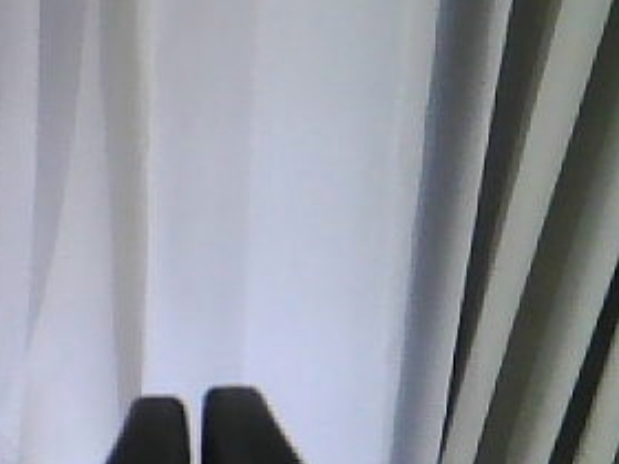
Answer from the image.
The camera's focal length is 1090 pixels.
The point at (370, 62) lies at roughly 34.4 inches from the camera.
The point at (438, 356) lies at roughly 44.9 inches from the camera.
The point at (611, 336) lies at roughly 46.7 inches from the camera.
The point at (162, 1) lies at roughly 30.9 inches from the camera.
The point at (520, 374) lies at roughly 48.8 inches from the camera.
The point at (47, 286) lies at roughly 36.5 inches from the camera.
